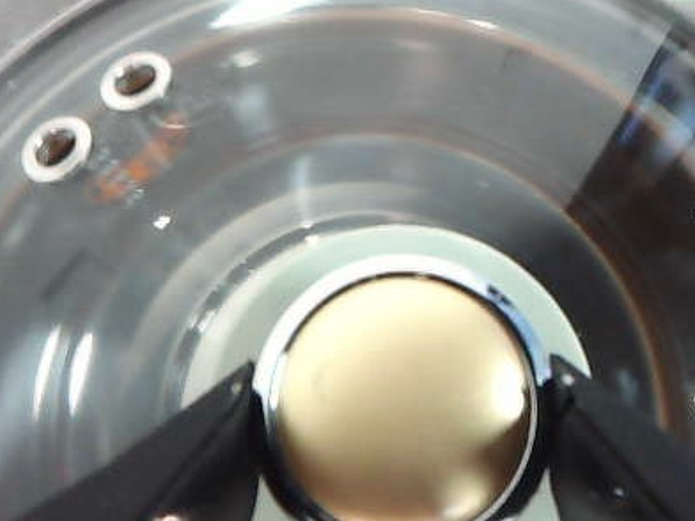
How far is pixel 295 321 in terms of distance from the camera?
11.6cm

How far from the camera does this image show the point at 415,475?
109 mm

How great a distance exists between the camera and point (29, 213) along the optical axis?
167mm

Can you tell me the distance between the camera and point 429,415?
11.1 cm

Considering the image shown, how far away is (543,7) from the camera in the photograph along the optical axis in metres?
0.174

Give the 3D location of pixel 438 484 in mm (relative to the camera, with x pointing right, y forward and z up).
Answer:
(12, 109, -30)

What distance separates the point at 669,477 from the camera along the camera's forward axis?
8.9 cm

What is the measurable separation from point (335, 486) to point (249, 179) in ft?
0.287

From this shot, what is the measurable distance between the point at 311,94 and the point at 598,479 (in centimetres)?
10.9

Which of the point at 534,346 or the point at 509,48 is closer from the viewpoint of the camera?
the point at 534,346

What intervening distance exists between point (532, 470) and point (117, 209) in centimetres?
10.5

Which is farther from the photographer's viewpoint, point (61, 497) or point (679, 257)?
point (679, 257)

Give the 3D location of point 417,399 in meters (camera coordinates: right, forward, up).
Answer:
(0.010, 0.111, -0.019)

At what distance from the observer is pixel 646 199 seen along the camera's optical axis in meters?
0.173

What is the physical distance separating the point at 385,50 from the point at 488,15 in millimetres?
24

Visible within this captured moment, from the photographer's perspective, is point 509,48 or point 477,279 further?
point 509,48

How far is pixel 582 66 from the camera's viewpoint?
0.173m

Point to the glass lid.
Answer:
[353, 117]
